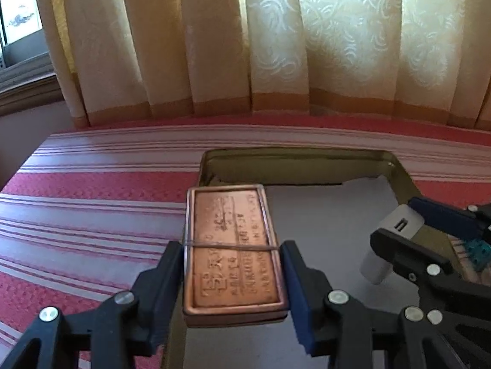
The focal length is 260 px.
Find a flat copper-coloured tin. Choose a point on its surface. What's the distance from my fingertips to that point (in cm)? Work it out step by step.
Where the fingertips would meet: pixel (230, 249), depth ~ 13.1 cm
Flat copper-coloured tin: pixel (231, 253), depth ~ 11.1 cm
Forward = object depth - fingertip depth = 11.1 - 13.1 = -2.0 cm
Right of the fingertips ~ 0.1 cm
Down from the fingertips ~ -0.4 cm
Total distance = sqrt(forward**2 + right**2 + down**2) = sqrt((-2.0)**2 + 0.1**2 + (-0.4)**2) = 2.0 cm
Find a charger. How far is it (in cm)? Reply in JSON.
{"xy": [407, 218], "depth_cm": 14.1}
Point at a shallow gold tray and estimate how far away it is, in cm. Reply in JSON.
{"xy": [298, 156], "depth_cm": 25.6}
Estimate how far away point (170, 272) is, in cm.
9.5
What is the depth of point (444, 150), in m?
0.331
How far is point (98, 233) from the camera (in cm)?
23.6
